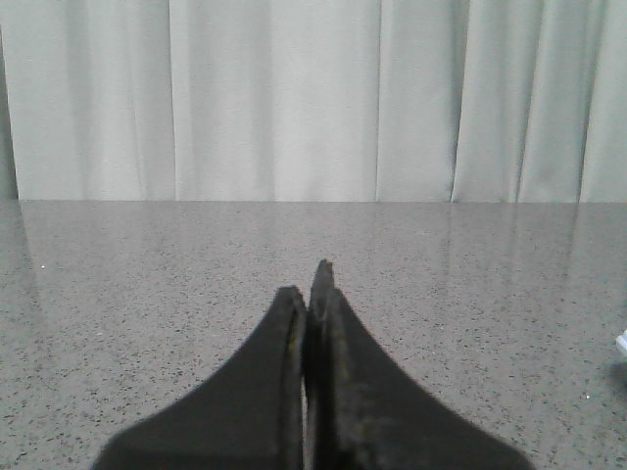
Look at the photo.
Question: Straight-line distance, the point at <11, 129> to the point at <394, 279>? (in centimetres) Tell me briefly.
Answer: About 63 cm.

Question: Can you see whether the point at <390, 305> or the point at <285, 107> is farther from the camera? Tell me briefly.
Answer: The point at <285, 107>.

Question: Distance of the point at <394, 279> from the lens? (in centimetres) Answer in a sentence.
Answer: I'd estimate 46 cm.

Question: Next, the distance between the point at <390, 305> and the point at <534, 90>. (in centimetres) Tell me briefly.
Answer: About 48 cm.

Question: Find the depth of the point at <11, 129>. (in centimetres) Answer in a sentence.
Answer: It's 73 cm away.

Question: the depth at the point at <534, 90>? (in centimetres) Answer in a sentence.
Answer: The camera is 71 cm from the point at <534, 90>.

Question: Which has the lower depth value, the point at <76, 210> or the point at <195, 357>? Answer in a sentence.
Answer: The point at <195, 357> is closer to the camera.

